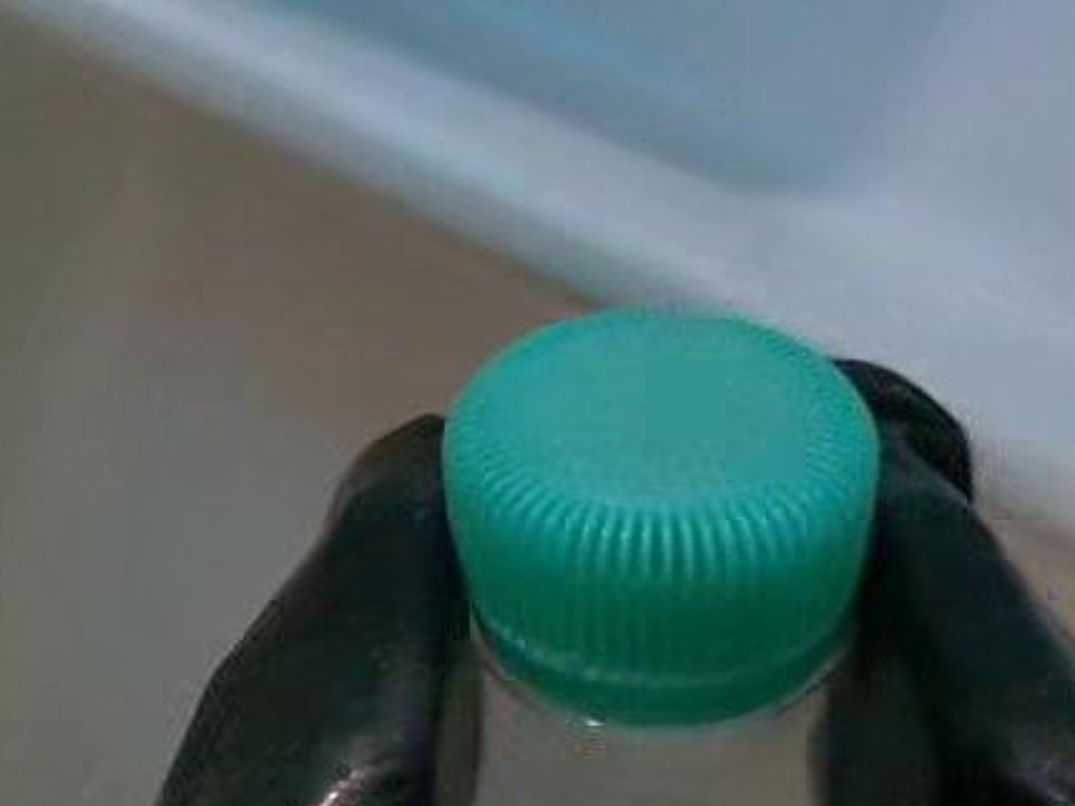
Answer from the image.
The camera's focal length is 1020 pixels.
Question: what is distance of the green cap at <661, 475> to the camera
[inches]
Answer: 2.7 in

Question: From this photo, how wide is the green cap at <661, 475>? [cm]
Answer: 2.8 cm

